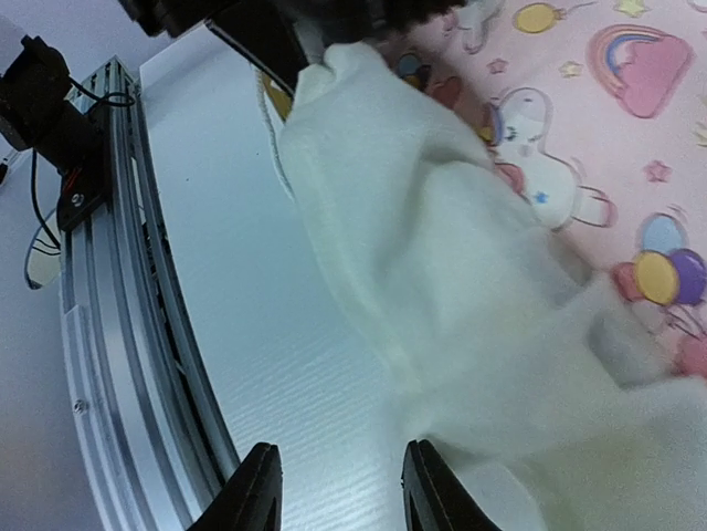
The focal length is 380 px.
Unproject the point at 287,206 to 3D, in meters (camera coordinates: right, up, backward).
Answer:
(-0.040, 0.041, -0.258)

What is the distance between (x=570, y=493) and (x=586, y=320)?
5.3cm

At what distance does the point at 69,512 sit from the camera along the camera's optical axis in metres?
0.186

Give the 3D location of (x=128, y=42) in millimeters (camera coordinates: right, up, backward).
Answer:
(-311, 321, -419)

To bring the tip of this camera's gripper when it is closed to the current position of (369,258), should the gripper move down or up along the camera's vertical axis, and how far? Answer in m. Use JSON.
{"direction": "up", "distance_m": 0.054}

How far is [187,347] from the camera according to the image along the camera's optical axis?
23.3 centimetres

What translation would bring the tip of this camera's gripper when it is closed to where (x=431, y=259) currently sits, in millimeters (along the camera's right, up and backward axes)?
(26, 54, -17)

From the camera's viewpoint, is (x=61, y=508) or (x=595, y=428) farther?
(x=61, y=508)

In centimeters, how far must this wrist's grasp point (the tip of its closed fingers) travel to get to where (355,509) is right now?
10.4

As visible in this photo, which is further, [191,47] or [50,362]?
[191,47]

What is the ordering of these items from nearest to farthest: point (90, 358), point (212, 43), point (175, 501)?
1. point (175, 501)
2. point (90, 358)
3. point (212, 43)

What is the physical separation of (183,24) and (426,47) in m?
0.099

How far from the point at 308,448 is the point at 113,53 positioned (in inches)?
22.19

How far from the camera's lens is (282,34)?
12.1 cm

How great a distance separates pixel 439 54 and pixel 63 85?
13.66 inches

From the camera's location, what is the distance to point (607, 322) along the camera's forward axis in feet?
0.303

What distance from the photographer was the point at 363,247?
4.25 inches

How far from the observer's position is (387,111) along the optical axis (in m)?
0.105

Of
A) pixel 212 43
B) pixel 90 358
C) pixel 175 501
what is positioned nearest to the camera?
pixel 175 501

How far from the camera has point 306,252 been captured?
0.239 m

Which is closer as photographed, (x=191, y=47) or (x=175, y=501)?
(x=175, y=501)

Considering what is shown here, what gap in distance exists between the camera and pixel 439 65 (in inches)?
5.40

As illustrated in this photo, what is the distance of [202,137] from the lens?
320 millimetres

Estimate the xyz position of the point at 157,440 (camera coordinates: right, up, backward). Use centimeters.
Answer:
(-11.7, -10.8, -19.9)

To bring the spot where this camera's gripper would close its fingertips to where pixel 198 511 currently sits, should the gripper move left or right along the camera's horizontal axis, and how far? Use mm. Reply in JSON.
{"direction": "left", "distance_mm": 84}

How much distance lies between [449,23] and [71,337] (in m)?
0.328

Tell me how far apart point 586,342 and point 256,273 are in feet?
0.644
